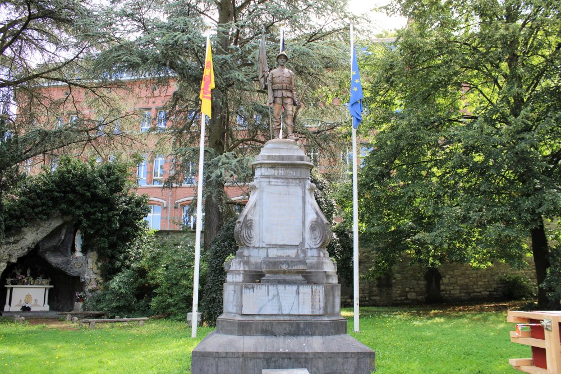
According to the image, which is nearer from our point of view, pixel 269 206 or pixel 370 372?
pixel 370 372

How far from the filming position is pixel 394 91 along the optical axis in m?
16.4

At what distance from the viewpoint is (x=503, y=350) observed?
325 inches

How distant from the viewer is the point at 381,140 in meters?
15.1

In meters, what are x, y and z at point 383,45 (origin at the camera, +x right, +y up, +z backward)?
(3.93, 5.39, -16.97)

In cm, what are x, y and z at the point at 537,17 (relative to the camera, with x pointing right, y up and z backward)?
(764, 505, -1323)

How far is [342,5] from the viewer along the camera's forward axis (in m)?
16.6

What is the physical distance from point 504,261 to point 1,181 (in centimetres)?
1659

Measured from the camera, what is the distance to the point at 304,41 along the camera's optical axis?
15.8 meters

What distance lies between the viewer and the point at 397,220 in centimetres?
1622

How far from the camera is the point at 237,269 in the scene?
23.5 feet

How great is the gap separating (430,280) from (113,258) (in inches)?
569

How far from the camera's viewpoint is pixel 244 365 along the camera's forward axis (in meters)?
5.99

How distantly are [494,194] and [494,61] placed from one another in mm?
4403

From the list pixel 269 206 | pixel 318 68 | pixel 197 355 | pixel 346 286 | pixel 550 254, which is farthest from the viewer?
pixel 346 286

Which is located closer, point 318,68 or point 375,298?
point 318,68

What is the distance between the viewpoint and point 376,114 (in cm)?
1631

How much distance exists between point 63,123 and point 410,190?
14099mm

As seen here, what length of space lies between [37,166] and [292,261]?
85.4ft

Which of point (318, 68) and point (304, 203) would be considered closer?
point (304, 203)

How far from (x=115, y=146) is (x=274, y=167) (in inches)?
531

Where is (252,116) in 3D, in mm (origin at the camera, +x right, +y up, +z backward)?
(-1074, 2735, -17219)

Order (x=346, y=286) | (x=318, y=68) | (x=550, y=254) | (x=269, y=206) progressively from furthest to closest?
(x=346, y=286) > (x=318, y=68) > (x=550, y=254) > (x=269, y=206)
